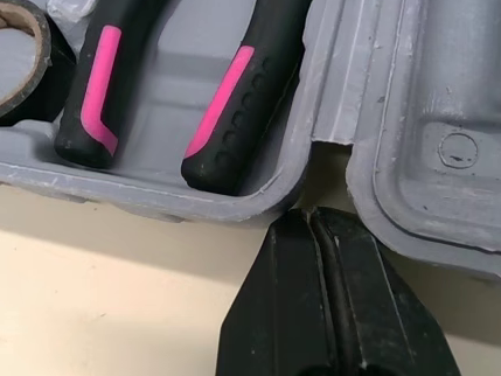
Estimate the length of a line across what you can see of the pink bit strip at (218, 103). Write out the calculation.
True span ≈ 2.6 cm
Endpoints: (192, 156), (248, 47)
Span in the image = √((248 - 192)² + (156 - 47)²) = 123 px
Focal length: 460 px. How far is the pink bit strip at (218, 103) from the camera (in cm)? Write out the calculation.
Depth = focal length · true span / span in the image = 460 · 2.6 / 123 = 9.7 cm
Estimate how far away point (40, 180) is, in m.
0.098
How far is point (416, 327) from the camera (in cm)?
6.5
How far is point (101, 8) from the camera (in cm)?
11.0
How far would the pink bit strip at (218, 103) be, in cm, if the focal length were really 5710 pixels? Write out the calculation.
Depth = focal length · true span / span in the image = 5710 · 2.6 / 123 = 120.7 cm
